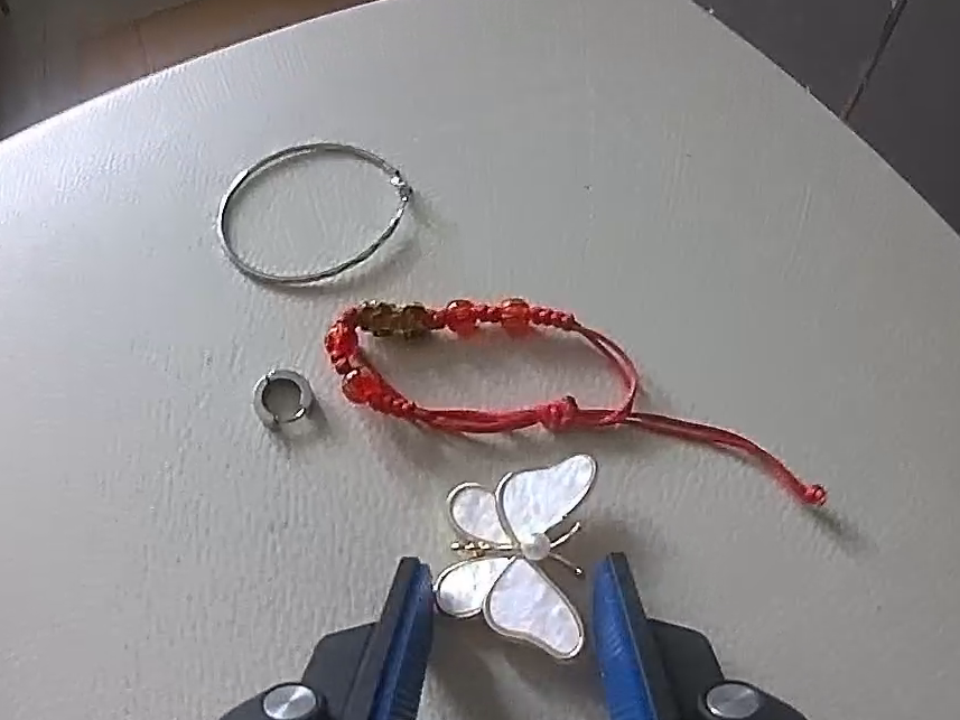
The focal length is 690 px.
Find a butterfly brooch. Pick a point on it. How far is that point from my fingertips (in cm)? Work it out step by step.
Where the fingertips would meet: at (516, 576), depth ≈ 13.1 cm
Butterfly brooch: at (506, 526), depth ≈ 13.1 cm
Forward = object depth - fingertip depth = 13.1 - 13.1 = 0.0 cm
Right of the fingertips ≈ -0.2 cm
Down from the fingertips ≈ -1.0 cm
Straight-line distance = √(forward² + right² + down²) = √(0.0² + (-0.2)² + (-1.0)²) = 1.0 cm
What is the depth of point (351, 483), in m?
0.136
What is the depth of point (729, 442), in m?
0.145
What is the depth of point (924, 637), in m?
0.125
